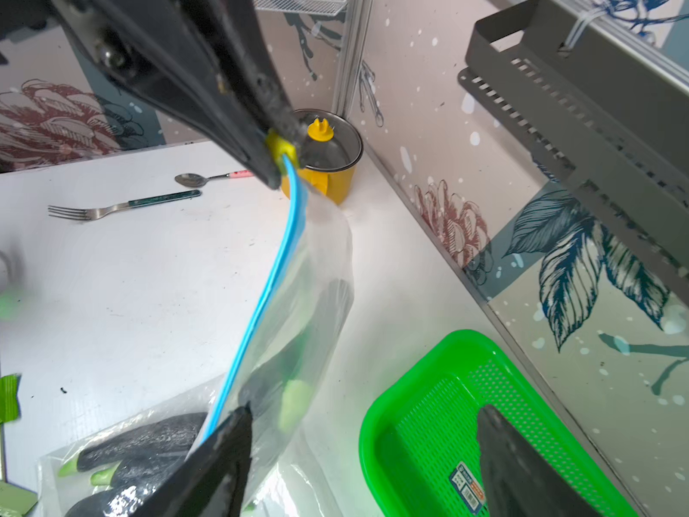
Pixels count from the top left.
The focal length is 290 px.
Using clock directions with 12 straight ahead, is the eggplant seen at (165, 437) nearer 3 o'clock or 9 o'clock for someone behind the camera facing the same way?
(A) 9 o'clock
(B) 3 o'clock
A
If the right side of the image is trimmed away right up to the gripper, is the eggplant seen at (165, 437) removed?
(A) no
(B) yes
A
